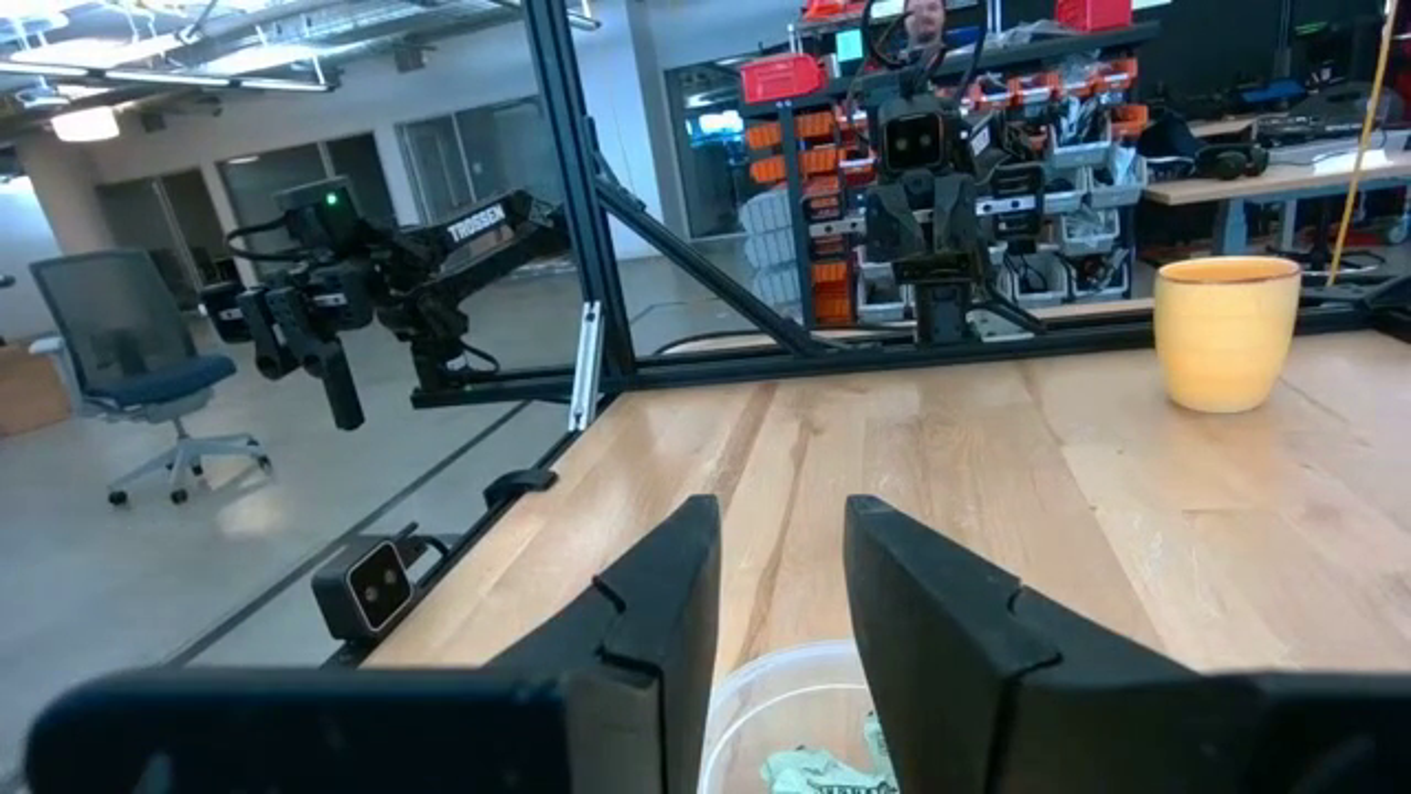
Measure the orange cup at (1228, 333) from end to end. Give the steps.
Real size ≈ 11.7 cm
Edge pixels: (1228, 259), (1228, 411)
Size in the image = 411 − 259 = 152 px
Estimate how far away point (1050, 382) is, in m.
0.638
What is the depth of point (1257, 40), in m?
3.257
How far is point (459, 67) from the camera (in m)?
5.082
